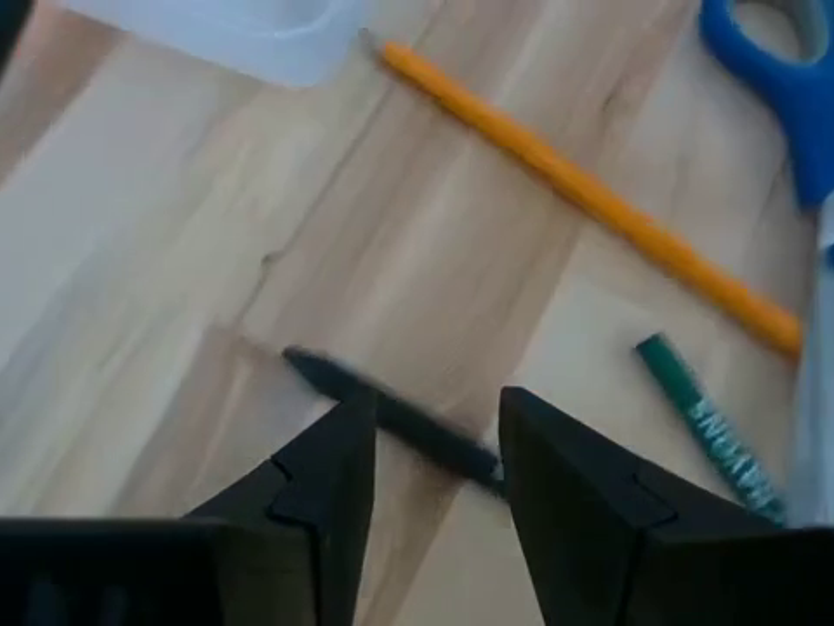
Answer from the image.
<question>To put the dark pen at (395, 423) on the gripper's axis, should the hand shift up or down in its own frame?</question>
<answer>Down.</answer>
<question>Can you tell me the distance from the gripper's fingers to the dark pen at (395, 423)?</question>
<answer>1.6 inches.</answer>
